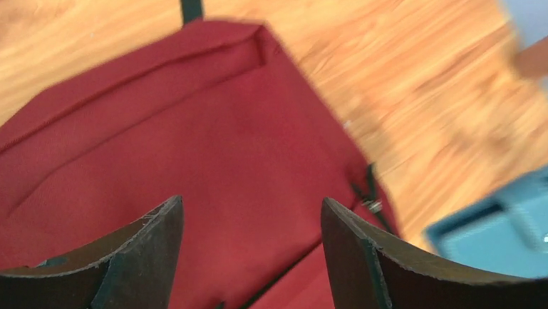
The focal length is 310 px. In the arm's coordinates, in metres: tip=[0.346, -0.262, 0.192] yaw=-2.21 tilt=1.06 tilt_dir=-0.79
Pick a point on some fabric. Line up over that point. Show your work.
Fabric: at (195, 120)
Where the gripper would land: (222, 206)
Offset right in the image ≈ -0.022 m
Offset up in the image ≈ 0.062 m
Image right, in the arm's axes = (cos(yaw), sin(yaw)) = (cos(-2.21), sin(-2.21)) = (-0.597, -0.803)
Image up, in the arm's axes = (-sin(yaw), cos(yaw)) = (0.803, -0.597)
Move = offset right × image right + offset up × image up = -0.022 × (-0.597, -0.803) + 0.062 × (0.803, -0.597) = (0.063, -0.019) m
Target = tip + move = (0.346, -0.262) + (0.063, -0.019) = (0.409, -0.281) m
Length of the move = √(0.063² + (-0.019)²) = 0.066 m
Lined up before moving (within 0.02 m)? 0.066 ≥ 0.02, so no
